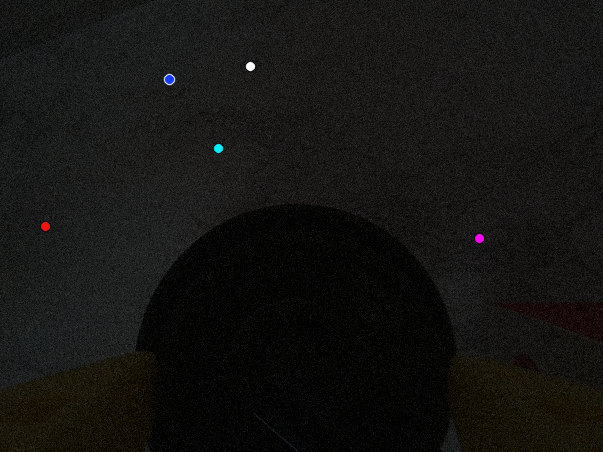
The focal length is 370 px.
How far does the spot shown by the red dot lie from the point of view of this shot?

21.4 centimetres

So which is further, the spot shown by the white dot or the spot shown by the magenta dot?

the spot shown by the white dot

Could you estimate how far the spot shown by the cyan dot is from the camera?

19.2 centimetres

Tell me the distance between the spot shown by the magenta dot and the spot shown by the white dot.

13.9 centimetres

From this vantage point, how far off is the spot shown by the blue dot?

20.1 centimetres

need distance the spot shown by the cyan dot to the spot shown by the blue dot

5.0 centimetres

